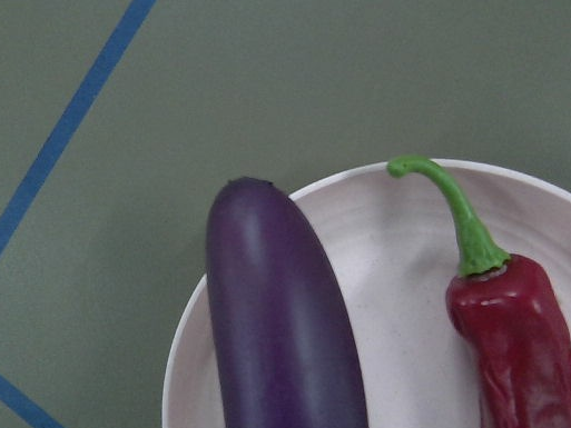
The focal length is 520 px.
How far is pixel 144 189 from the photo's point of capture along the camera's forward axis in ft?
0.772

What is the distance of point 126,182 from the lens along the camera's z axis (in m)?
0.237

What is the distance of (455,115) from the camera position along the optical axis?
217 millimetres

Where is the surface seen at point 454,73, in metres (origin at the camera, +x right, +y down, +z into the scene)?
(0.069, -0.058, 0.217)

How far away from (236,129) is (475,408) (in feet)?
0.501

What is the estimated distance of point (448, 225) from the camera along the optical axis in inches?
8.16

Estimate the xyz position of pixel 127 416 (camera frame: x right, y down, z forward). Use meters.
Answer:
(-0.073, 0.094, 0.236)

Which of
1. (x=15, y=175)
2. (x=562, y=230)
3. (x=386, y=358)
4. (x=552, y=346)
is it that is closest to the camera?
(x=552, y=346)

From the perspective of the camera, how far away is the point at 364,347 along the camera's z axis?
217 millimetres

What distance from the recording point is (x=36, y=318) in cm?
24.3

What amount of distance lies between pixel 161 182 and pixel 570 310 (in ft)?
0.578

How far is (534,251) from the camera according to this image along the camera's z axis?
20.3cm

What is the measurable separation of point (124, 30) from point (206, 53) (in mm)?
42

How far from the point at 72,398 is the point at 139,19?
0.181 m

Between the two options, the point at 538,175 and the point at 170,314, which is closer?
the point at 538,175

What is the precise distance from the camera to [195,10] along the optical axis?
0.232 meters

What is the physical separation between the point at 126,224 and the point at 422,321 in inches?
5.40

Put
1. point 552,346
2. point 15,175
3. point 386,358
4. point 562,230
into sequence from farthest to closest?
point 15,175 > point 386,358 > point 562,230 > point 552,346

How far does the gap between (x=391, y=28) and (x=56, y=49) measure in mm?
155

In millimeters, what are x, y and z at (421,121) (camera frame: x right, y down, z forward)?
(56, -38, 219)

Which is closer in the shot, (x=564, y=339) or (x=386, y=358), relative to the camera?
(x=564, y=339)

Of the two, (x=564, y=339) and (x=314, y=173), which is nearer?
(x=564, y=339)

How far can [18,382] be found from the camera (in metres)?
0.244
